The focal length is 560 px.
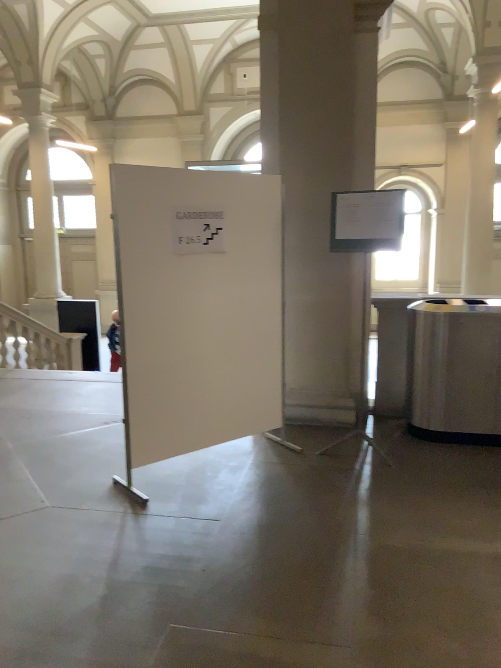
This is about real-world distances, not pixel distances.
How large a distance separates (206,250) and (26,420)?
7.61ft

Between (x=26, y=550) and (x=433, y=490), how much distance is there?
2.29 meters

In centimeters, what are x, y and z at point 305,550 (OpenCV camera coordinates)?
(26, 107, 273)

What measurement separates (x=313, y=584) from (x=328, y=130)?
320cm

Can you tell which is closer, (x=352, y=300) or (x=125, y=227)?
(x=125, y=227)

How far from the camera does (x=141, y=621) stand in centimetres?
225

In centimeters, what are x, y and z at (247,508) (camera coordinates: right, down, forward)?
(-2, 100, 316)

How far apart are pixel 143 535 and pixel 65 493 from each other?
0.75 metres

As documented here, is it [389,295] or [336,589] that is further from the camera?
[389,295]

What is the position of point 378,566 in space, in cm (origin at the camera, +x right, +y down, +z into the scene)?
(59, 109, 259)

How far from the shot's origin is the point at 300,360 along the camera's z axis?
4574mm

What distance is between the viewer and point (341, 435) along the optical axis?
430 centimetres

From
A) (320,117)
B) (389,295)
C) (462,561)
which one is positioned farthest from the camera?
(389,295)

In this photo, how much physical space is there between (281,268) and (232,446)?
4.76 ft

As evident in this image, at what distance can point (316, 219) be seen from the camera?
14.3ft

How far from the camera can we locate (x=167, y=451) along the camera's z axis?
3578 millimetres

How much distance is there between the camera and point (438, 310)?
407 centimetres

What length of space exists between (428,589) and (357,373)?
88.2 inches

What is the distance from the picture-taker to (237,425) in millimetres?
3873

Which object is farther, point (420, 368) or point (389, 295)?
point (389, 295)

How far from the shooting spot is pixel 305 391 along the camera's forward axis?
4.60 metres

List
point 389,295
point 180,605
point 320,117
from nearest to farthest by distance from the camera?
1. point 180,605
2. point 320,117
3. point 389,295

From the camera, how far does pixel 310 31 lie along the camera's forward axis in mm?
4137
